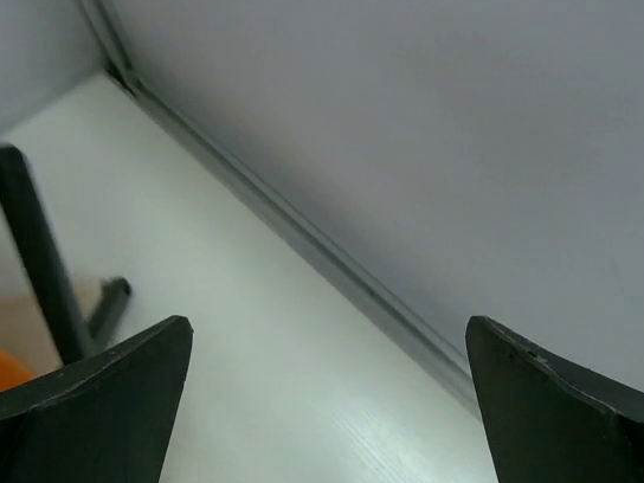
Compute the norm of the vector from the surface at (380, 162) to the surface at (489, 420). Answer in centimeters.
22.3 centimeters

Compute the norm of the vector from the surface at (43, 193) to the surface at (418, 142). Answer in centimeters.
41.3 centimeters

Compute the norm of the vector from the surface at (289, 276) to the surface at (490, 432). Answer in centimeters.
35.3 centimeters

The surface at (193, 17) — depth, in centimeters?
38.1 centimeters

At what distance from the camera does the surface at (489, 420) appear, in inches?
4.9 inches

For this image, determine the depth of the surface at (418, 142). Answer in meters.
0.277 meters

